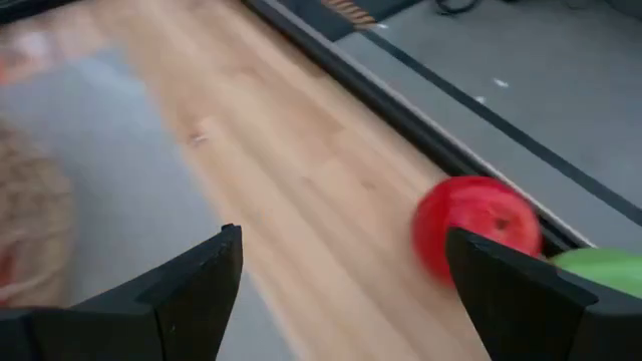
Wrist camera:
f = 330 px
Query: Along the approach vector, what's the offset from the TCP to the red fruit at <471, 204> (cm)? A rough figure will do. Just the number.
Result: 9
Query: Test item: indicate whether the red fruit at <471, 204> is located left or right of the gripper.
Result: right
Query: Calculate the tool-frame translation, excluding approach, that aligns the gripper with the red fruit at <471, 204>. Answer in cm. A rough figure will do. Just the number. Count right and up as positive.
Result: [9, -3]
